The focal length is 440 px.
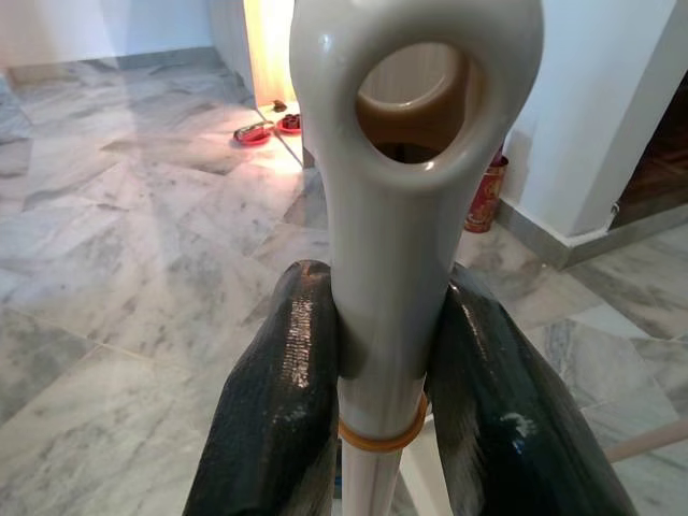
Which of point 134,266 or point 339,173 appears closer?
point 339,173

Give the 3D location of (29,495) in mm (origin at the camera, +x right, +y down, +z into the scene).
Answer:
(-579, 431, 792)

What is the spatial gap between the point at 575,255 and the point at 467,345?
4.248 ft

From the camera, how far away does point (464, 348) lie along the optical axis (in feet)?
0.230

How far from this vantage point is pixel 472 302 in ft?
0.250

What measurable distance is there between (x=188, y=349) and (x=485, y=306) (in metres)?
1.030

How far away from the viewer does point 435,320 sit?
0.259ft

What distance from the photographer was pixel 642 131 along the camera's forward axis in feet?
3.293

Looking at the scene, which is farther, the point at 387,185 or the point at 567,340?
the point at 567,340

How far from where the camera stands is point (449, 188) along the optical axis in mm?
61

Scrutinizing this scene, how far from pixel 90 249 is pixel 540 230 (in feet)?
4.252

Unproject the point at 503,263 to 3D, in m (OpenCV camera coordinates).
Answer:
(0.437, 0.022, 1.251)

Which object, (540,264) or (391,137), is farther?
(540,264)

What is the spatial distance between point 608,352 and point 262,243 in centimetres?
94.1

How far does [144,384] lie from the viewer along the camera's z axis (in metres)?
0.938

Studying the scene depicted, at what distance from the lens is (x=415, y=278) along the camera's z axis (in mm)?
69

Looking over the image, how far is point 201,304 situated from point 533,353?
1.121 metres

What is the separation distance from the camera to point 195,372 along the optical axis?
0.962 metres

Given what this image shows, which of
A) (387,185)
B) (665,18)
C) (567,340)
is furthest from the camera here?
(567,340)

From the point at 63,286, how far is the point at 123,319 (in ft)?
0.761

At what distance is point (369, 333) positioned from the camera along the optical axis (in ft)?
0.253

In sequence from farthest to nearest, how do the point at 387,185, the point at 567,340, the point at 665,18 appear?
the point at 567,340, the point at 665,18, the point at 387,185

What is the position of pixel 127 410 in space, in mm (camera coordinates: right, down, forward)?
(-457, 316, 896)
